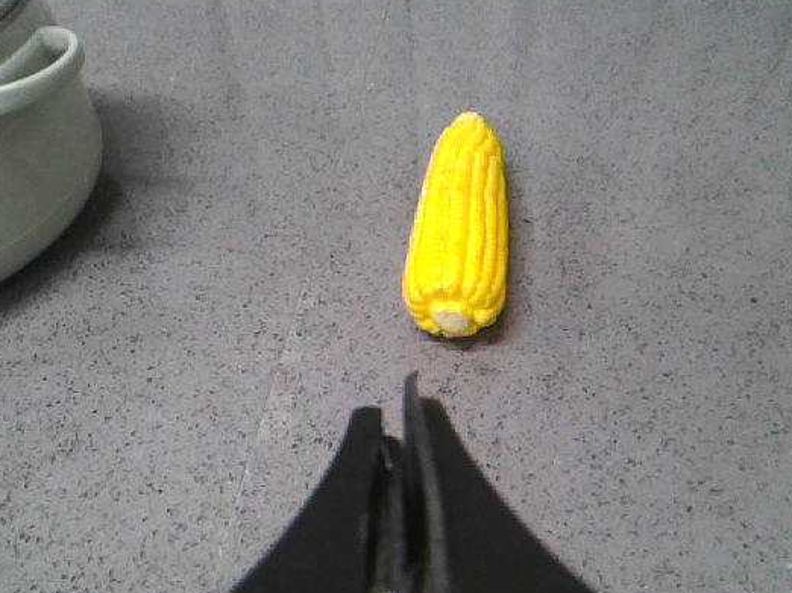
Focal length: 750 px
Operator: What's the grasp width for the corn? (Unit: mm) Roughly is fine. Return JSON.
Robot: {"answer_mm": 49}
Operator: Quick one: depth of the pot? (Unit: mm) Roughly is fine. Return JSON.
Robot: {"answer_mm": 372}
